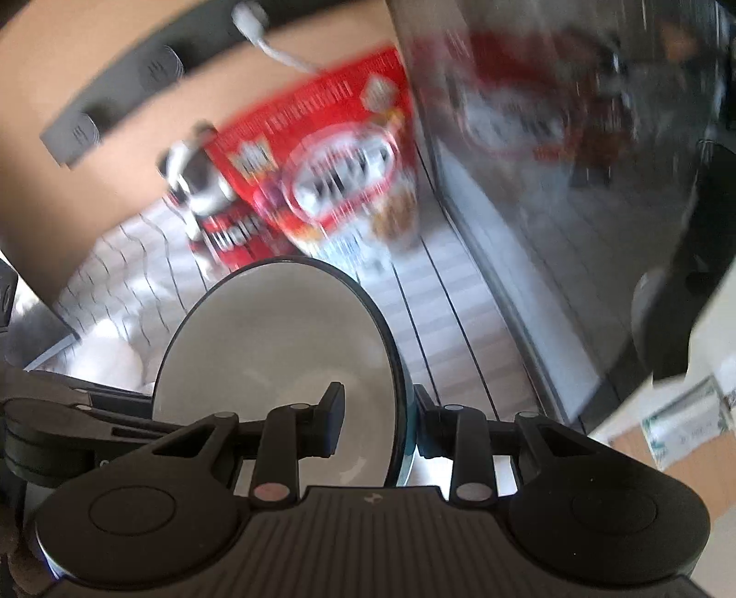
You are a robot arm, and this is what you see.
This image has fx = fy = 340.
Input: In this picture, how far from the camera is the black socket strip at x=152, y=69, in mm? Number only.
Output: 272
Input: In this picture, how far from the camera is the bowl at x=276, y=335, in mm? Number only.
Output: 164
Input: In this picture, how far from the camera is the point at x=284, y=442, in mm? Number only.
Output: 73
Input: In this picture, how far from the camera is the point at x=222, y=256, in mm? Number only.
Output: 386
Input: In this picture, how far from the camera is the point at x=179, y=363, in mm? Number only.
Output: 150
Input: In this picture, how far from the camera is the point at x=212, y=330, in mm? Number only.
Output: 158
